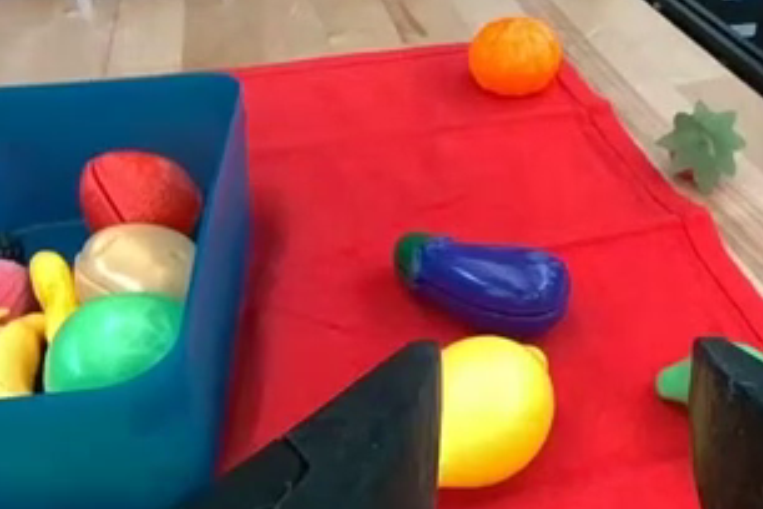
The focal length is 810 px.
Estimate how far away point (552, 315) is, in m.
0.29
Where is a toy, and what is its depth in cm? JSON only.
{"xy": [497, 392], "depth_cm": 23.6}
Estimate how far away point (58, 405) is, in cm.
20.1
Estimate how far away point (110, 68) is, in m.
0.51
